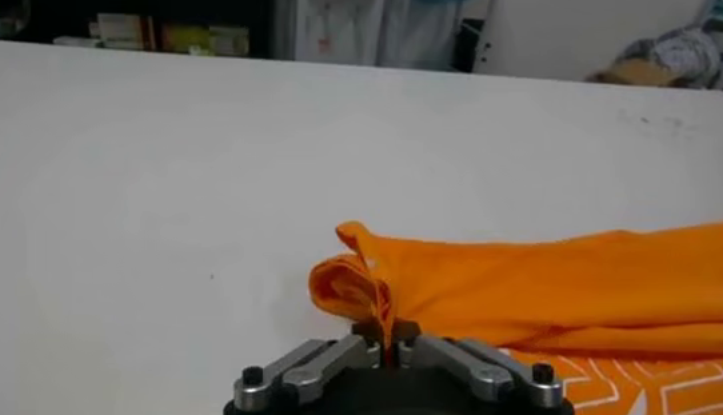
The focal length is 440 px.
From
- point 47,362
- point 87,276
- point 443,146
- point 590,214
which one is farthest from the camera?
point 443,146

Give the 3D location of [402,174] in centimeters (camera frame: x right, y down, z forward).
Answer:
(3.4, -2.8, 37.3)

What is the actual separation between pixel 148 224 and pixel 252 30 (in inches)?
63.98

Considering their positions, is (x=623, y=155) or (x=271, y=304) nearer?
(x=271, y=304)

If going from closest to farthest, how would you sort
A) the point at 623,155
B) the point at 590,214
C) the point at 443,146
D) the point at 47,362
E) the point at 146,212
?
the point at 47,362 → the point at 146,212 → the point at 590,214 → the point at 443,146 → the point at 623,155

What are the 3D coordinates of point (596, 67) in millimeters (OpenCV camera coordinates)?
(1178, -699, 2223)

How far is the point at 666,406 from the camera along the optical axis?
0.786 ft

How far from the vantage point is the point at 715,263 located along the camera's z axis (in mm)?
305

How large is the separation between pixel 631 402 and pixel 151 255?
28.4cm

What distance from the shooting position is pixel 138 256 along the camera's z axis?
9.83 inches

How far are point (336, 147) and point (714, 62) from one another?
244.4 centimetres

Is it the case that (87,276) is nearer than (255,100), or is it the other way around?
(87,276)

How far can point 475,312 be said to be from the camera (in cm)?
26.1

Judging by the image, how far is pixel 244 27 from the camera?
169.7 centimetres

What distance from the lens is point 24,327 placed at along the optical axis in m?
0.20

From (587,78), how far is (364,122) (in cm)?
219.1

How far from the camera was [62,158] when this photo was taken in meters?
0.33

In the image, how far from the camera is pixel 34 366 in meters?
0.18

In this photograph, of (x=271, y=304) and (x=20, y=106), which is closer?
(x=271, y=304)

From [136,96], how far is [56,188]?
17.1cm

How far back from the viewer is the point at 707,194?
420 mm

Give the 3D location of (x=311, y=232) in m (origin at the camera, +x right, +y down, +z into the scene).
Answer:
(-0.033, 0.017, 0.290)

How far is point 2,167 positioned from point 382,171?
0.28 meters
